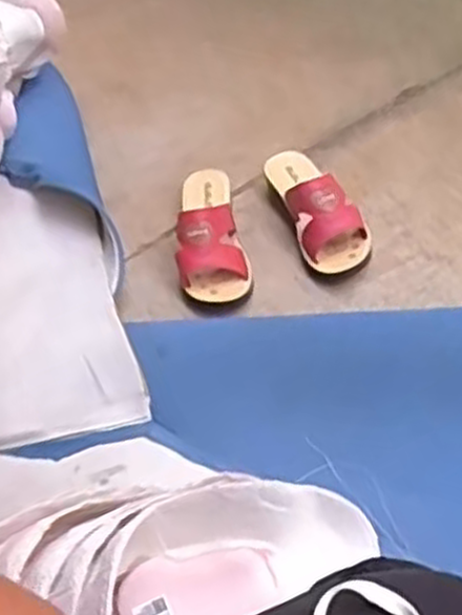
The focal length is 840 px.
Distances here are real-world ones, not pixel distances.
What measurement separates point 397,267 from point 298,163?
0.212 metres

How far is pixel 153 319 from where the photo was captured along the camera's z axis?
3.369 feet

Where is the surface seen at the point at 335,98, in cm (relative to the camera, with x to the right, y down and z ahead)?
(15.6, -30.9, 126.0)

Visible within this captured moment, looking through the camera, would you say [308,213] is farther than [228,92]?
No

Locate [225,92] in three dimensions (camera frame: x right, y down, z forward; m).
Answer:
(-0.007, -0.321, 1.290)

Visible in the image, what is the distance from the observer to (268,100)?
1.253 meters

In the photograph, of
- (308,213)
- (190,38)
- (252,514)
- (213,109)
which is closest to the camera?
(252,514)

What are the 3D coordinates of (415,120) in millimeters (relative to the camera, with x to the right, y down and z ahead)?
(267, -270, 1219)

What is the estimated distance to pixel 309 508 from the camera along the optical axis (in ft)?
2.001

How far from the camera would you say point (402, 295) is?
1.000 m

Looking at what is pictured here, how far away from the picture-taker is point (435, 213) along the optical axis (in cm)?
108.3

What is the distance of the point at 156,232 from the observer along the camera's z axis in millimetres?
1148

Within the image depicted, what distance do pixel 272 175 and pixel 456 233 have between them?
258 mm

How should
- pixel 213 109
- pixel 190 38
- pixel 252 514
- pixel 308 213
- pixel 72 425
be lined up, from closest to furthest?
pixel 252 514 → pixel 72 425 → pixel 308 213 → pixel 213 109 → pixel 190 38

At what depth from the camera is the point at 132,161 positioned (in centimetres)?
123.8

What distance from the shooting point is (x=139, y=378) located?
3.118 feet

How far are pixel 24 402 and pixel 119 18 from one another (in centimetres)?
81.6

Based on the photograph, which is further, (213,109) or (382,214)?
(213,109)

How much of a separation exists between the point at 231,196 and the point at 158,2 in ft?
1.798

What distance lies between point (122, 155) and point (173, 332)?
37.2 centimetres

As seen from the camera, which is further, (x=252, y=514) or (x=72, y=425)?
(x=72, y=425)

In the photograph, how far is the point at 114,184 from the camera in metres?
1.213

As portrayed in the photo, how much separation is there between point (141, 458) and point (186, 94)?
0.629 m
